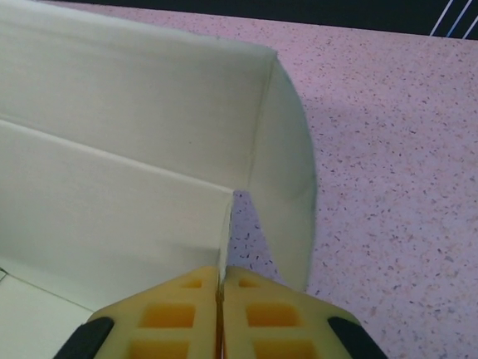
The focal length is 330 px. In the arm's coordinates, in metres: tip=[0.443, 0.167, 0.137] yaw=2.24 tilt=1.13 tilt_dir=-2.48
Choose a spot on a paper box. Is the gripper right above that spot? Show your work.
Paper box: at (106, 136)
Going straight down, the gripper lands at: (215, 351)
Offset right in the picture ~ -0.033 m
Offset up in the picture ~ 0.036 m
Picture right, in the arm's axes = (cos(yaw), sin(yaw)) = (cos(2.24), sin(2.24)) = (-0.620, 0.784)
Picture up, in the arm's axes = (-sin(yaw), cos(yaw)) = (-0.784, -0.620)
Move = offset right * picture right + offset up * picture up = -0.033 * (-0.620, 0.784) + 0.036 * (-0.784, -0.620) = (-0.008, -0.048) m
Goal = tip + move = (0.443, 0.167) + (-0.008, -0.048) = (0.435, 0.119) m
Distance to move = sqrt((-0.008)**2 + (-0.048)**2) = 0.049 m
Lined up (within 0.02 m)? 0.049 >= 0.02, so no
